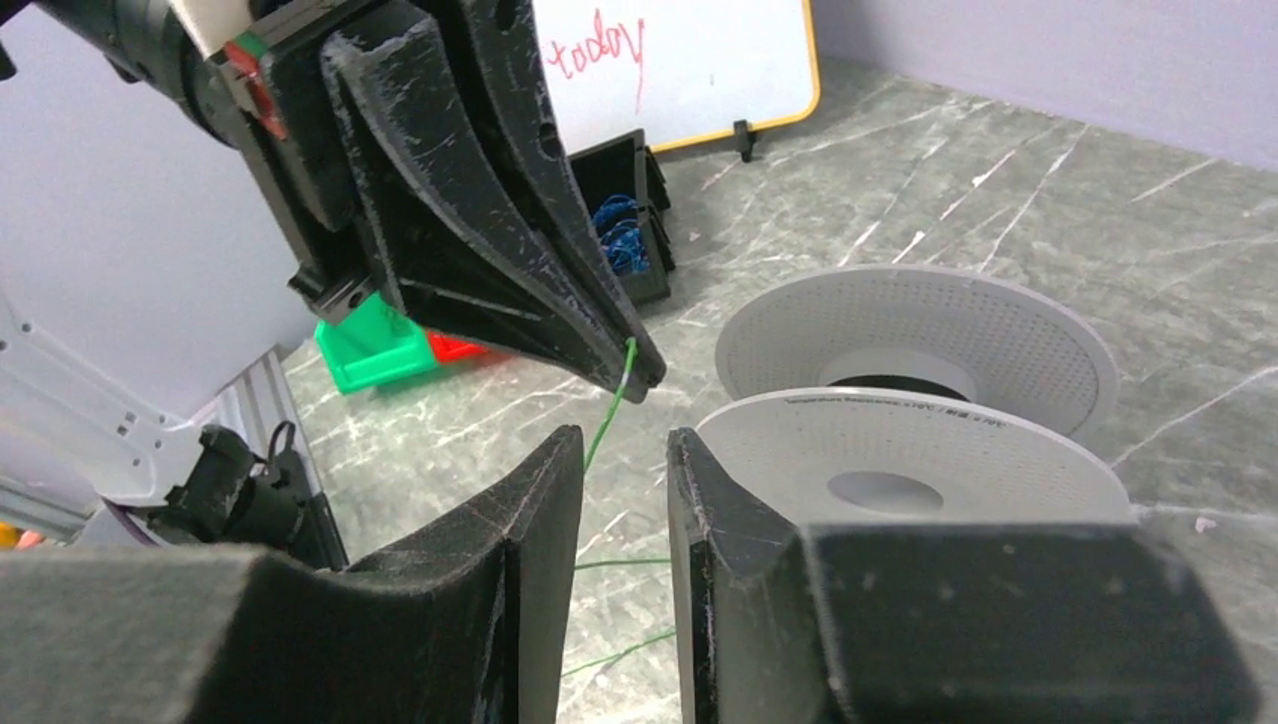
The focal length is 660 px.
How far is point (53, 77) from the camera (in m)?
0.582
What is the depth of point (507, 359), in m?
0.642
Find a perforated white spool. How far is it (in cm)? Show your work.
Location: (942, 325)
Edges: (730, 320), (1113, 365)
Size in pixels = √((1113 − 730)² + (365 − 320)²) = 386 px
Actual size ≈ 17.4 cm
Distance from the camera = focal length × actual size ÷ size in pixels = 660 × 17.4 ÷ 386 = 29.8 cm
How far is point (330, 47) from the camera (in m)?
0.122
